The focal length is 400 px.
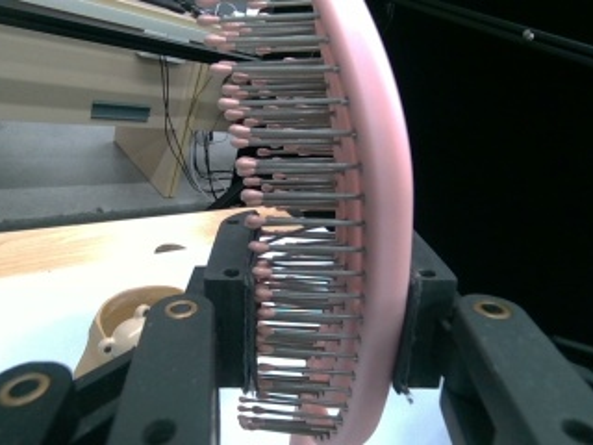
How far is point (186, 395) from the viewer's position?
0.052m

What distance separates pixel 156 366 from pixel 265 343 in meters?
0.036

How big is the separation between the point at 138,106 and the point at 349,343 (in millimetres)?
1535

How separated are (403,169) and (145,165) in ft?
6.194

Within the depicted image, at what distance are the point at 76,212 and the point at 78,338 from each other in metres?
1.295

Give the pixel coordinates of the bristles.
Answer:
[293, 279]

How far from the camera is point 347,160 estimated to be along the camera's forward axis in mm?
79

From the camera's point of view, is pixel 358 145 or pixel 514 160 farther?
pixel 514 160

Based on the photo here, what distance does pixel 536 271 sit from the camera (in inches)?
41.88

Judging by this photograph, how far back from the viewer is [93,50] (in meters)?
1.222

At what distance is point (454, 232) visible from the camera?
48.80 inches

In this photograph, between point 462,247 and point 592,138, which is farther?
point 462,247

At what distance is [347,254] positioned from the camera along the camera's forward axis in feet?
0.267

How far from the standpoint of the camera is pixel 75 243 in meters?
0.434

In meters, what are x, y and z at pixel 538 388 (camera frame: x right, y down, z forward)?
(0.032, 0.022, 0.056)

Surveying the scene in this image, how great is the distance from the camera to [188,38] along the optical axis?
1.338 metres

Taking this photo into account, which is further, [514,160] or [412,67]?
[412,67]

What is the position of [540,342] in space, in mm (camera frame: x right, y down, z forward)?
(38, 19, 66)
